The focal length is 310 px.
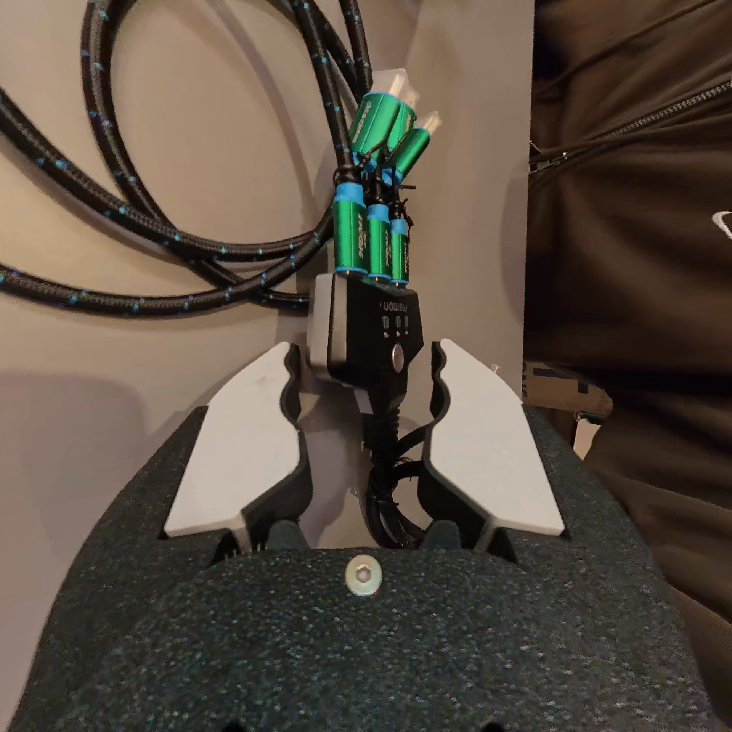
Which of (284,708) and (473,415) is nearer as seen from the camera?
(284,708)

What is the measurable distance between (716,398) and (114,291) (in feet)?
1.365

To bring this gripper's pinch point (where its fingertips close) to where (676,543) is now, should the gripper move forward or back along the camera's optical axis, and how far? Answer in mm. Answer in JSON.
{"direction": "forward", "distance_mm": 103}

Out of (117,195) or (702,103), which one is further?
(702,103)

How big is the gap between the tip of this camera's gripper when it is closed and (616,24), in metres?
0.373

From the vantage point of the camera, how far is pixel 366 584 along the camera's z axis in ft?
0.175

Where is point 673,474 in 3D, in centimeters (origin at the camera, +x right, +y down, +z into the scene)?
(26.8, 9.5, 26.8)

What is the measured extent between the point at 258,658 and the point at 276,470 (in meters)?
0.034

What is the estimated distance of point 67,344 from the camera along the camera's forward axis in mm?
93

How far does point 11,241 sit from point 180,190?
0.049m

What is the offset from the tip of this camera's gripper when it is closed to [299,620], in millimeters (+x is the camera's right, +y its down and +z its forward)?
(-9, 47, -99)

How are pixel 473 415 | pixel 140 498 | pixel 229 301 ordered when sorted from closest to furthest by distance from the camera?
pixel 140 498, pixel 473 415, pixel 229 301

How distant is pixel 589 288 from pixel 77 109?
14.97 inches

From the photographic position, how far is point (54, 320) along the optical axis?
90mm

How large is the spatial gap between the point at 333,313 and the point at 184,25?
0.110 meters

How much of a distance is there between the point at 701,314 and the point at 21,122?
1.348 ft

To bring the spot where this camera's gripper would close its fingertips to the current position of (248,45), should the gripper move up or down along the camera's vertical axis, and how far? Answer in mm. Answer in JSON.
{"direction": "up", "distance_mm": 115}

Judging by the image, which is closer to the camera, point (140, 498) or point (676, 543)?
point (140, 498)

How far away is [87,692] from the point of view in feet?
0.127

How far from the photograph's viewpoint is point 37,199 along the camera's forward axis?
8.6 centimetres

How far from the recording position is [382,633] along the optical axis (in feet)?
0.143

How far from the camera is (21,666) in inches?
3.61

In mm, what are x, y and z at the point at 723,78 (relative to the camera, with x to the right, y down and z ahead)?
(260, -209, 223)

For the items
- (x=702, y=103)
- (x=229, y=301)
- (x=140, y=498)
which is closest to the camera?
(x=140, y=498)

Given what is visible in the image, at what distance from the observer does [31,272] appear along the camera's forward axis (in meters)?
0.086

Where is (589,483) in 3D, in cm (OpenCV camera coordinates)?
(4.9, 2.6, 6.8)

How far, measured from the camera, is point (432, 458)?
74mm
